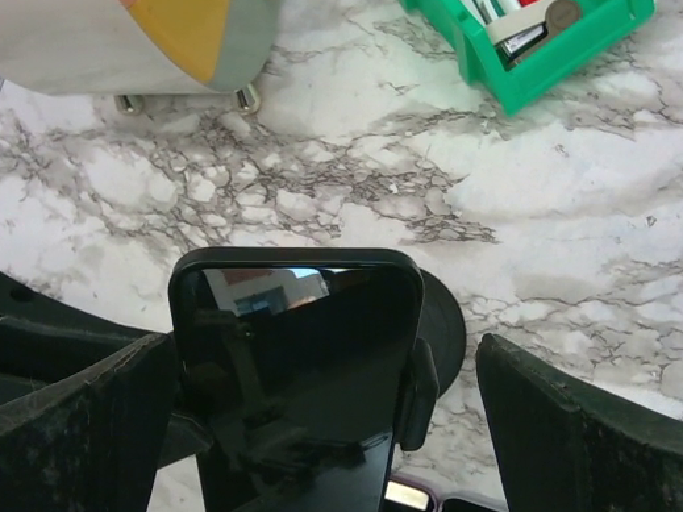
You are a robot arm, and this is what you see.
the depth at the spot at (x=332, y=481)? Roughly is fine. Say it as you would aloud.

Eighteen centimetres

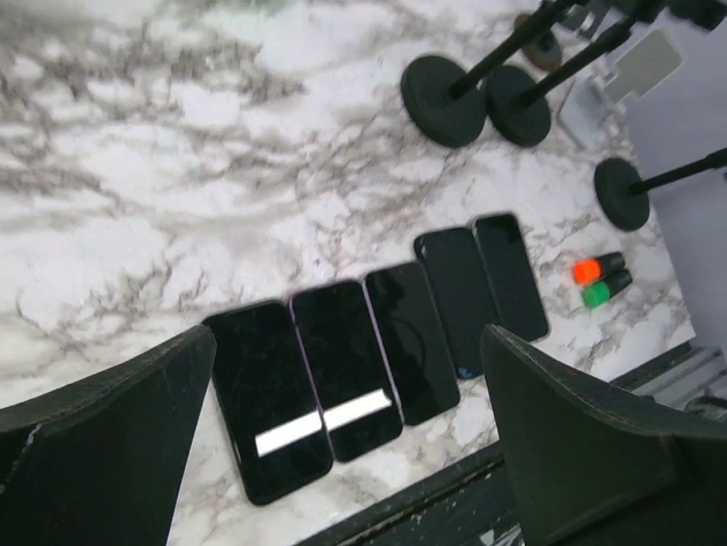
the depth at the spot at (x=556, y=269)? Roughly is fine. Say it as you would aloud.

Fifty-five centimetres

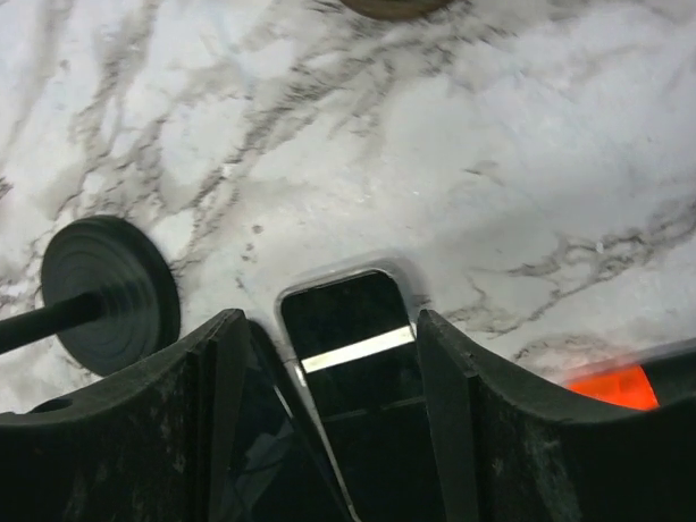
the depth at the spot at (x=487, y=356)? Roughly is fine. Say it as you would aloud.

Ten centimetres

